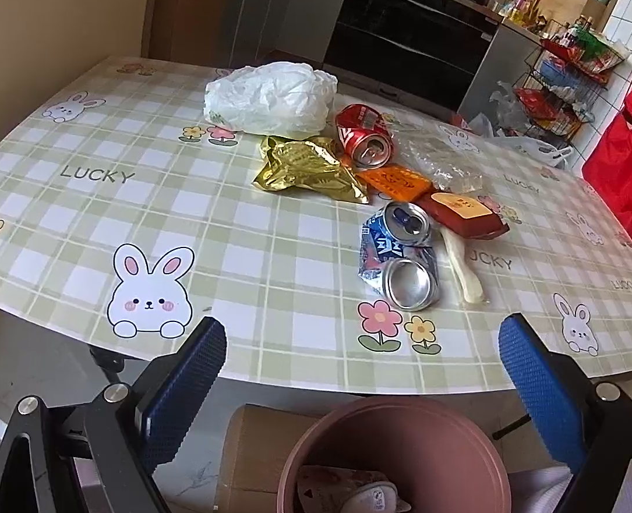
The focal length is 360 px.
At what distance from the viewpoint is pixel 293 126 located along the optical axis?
41.4 centimetres

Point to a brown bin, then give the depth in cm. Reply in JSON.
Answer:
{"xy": [479, 447], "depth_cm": 35.2}

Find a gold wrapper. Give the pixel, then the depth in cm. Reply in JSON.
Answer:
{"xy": [303, 167], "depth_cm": 41.0}

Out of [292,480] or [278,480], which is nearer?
[292,480]

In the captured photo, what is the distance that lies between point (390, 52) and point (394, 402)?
2047 millimetres

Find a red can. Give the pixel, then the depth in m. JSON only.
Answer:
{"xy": [363, 133], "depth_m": 0.437}

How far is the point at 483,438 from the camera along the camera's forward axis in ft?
1.155

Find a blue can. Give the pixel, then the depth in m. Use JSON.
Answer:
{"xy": [401, 254], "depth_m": 0.360}

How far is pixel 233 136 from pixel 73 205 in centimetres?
23.1

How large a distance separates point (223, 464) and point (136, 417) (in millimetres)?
557

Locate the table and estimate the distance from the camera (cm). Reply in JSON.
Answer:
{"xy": [70, 202], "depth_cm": 30.1}

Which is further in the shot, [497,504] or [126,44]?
[126,44]

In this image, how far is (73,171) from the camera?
328 mm

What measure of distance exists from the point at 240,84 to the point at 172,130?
107mm

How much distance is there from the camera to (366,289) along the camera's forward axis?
0.332 meters

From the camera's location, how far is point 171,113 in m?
0.453

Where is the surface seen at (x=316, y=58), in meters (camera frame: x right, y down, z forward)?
(-0.026, -1.211, 1.971)

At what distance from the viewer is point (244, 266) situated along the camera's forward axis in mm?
313

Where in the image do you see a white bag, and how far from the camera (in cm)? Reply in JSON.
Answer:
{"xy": [269, 98], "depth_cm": 39.7}

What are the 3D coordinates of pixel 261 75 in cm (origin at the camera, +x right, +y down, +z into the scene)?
(-7.6, -23.1, 41.8)

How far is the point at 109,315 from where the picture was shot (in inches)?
9.61

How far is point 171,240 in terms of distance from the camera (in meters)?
0.309

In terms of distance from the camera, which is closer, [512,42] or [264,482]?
[264,482]
